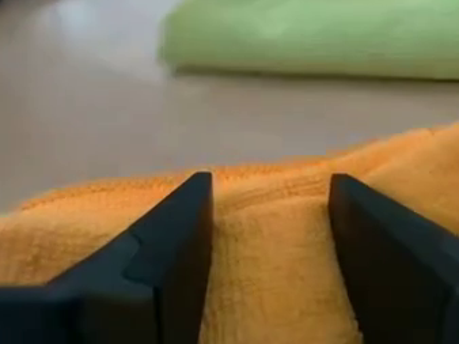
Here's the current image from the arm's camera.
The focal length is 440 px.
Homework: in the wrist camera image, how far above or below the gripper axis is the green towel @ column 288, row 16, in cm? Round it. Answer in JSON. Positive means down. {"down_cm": -3}
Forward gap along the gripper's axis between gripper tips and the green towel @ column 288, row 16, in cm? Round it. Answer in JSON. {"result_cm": 11}
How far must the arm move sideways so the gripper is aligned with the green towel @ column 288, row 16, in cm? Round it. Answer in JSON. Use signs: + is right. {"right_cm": 1}
